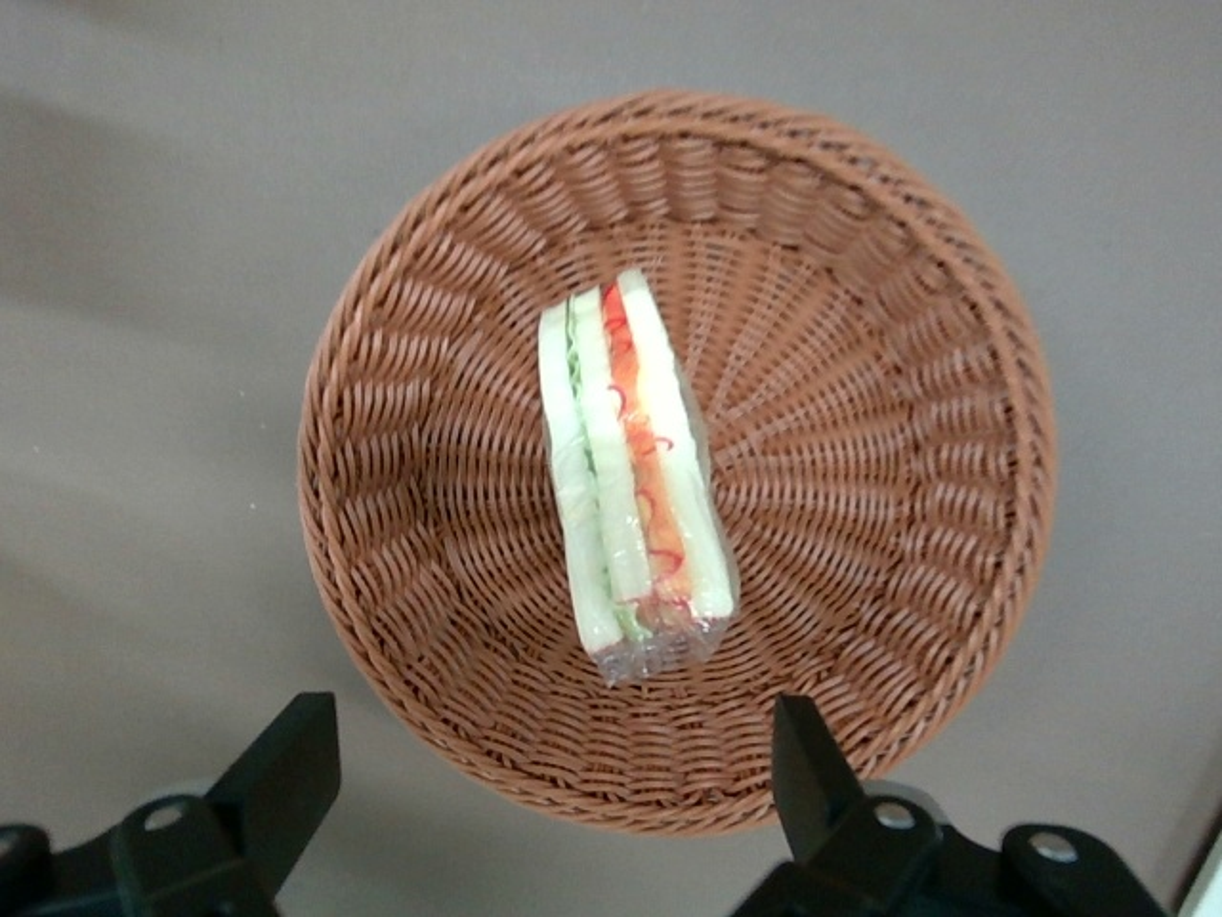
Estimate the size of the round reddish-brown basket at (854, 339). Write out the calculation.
True span ≈ 28.8 cm
Edge pixels: (300, 462), (1053, 462)
Apparent span = 1053 - 300 = 753 px
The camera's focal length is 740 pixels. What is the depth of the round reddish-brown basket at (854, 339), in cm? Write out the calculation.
Depth = focal length * true span / apparent span = 740 * 28.8 / 753 = 28.3 cm
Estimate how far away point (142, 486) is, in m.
0.348
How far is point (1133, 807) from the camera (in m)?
0.364
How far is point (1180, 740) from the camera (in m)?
0.358
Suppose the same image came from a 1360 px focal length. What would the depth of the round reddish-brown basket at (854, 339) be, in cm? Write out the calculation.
Depth = focal length * true span / apparent span = 1360 * 28.8 / 753 = 52.0 cm
